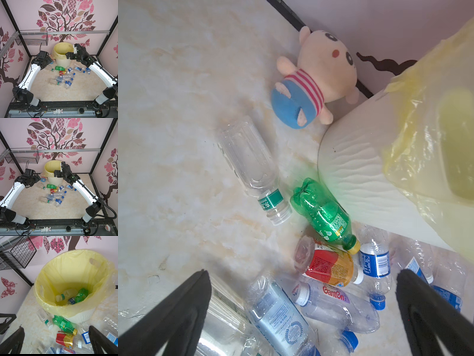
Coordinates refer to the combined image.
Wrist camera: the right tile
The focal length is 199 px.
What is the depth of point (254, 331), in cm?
31.2
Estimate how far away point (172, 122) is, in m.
0.301
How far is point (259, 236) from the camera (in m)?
0.342
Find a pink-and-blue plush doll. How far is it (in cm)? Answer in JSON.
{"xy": [309, 80], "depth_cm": 33.0}
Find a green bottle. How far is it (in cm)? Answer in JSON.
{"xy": [324, 213], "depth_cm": 33.6}
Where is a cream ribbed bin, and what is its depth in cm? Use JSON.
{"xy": [352, 173], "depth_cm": 29.7}
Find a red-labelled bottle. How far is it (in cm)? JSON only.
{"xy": [325, 266], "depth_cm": 32.7}
